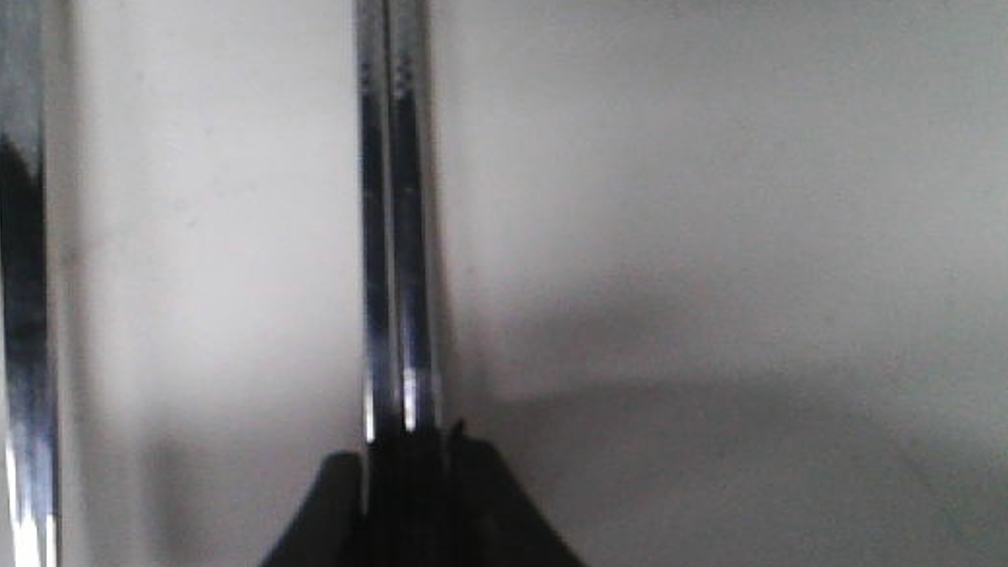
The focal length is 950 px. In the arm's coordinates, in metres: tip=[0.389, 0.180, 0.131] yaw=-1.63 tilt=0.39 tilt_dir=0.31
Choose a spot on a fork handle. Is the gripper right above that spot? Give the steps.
Fork handle: pixel (20, 263)
Where the gripper would land: (427, 504)
Gap right in the image: about -0.055 m
Gap up in the image: about 0.033 m
Image right, in the arm's axes = (cos(yaw), sin(yaw)) = (cos(-1.63), sin(-1.63)) = (-0.059, -0.998)
Image up, in the arm's axes = (-sin(yaw), cos(yaw)) = (0.998, -0.059)
Move = gap right * image right + gap up * image up = -0.055 * (-0.059, -0.998) + 0.033 * (0.998, -0.059) = (0.036, 0.053) m
Goal = tip + move = (0.389, 0.180) + (0.036, 0.053) = (0.425, 0.233) m
Length of the move = sqrt(0.036^2 + 0.053^2) = 0.064 m
Lined up (within 0.02 m)? 0.064 >= 0.02, so no
